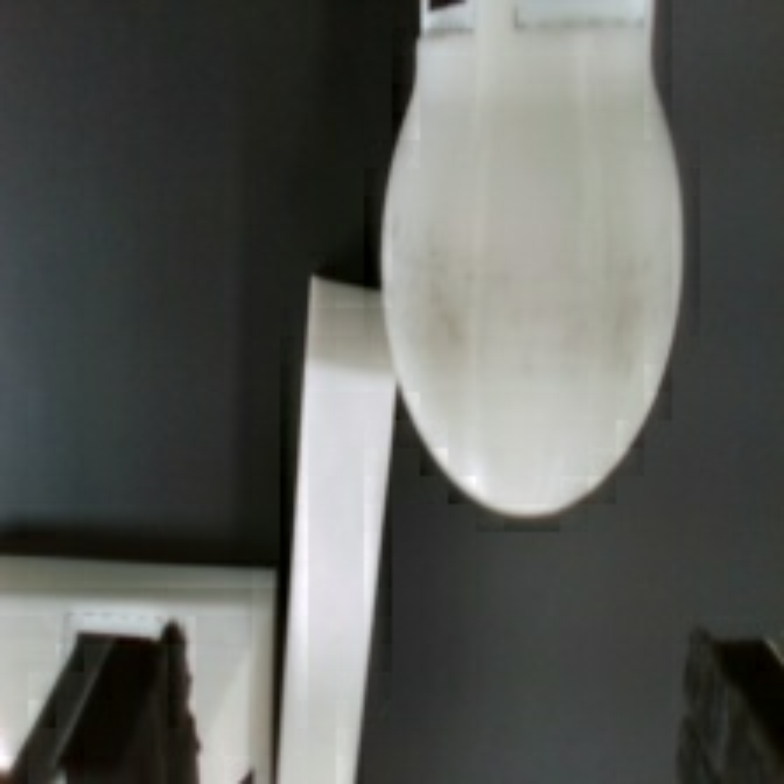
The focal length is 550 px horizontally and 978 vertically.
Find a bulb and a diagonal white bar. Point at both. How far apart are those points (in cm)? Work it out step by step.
Bulb: pixel (533, 264), depth ≈ 9.2 cm
Diagonal white bar: pixel (348, 383), depth ≈ 12.2 cm
Gap in the image plane ≈ 3.5 cm
Depth gap = 12.2 - 9.2 = 3.0 cm
Total distance = sqrt(gap in the image plane^2 + depth gap^2) = sqrt(3.5^2 + 3.0^2) = 4.6 cm
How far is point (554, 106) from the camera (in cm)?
9.2
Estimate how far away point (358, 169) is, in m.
0.141
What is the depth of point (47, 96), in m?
0.129
